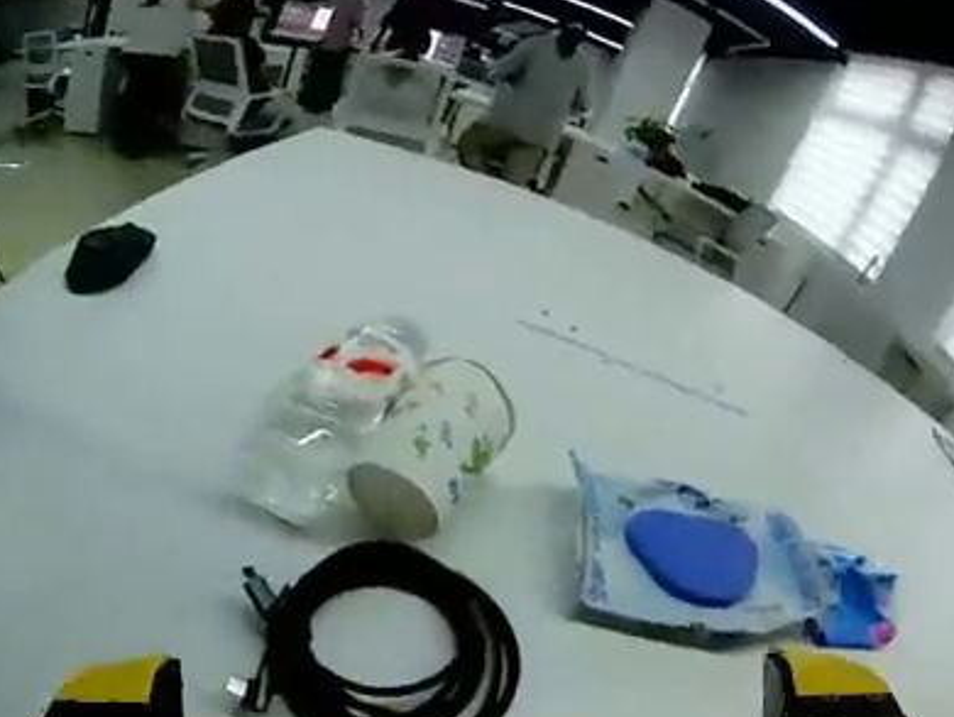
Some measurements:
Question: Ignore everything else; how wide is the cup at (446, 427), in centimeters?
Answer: Approximately 5.1 cm

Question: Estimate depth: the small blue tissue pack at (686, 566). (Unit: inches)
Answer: Approximately 12.1 in

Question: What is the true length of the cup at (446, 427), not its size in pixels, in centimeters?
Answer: Approximately 9.9 cm

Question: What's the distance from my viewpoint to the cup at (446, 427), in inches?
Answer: Approximately 9.9 in

